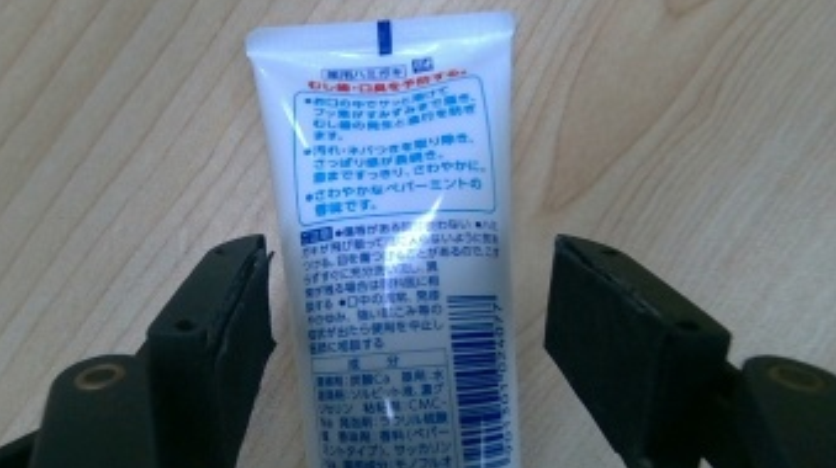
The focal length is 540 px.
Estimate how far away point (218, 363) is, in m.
0.070
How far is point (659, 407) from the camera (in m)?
0.070
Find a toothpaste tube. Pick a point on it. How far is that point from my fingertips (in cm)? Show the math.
Where the fingertips would meet: at (398, 279), depth ≈ 11.4 cm
Toothpaste tube: at (390, 181), depth ≈ 10.7 cm
Ahead = object depth - fingertip depth = 10.7 - 11.4 = -0.7 cm
Right of the fingertips ≈ -0.2 cm
Down from the fingertips ≈ -2.0 cm
Total distance = √(ahead² + right² + down²) = √((-0.7)² + (-0.2)² + (-2.0)²) = 2.1 cm
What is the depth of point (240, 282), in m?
0.084
